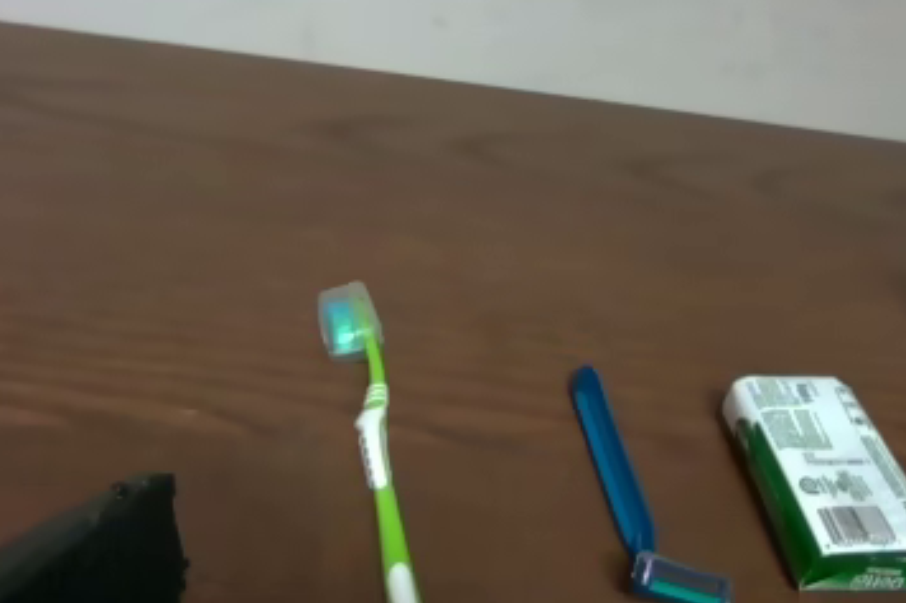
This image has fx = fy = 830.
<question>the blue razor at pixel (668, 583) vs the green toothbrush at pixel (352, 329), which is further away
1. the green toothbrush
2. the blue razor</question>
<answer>1</answer>
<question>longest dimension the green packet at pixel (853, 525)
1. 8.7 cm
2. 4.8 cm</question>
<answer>1</answer>
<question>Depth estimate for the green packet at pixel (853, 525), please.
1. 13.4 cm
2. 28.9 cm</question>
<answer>2</answer>
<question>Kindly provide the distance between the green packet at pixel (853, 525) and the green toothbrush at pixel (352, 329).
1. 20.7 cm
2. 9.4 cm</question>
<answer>1</answer>
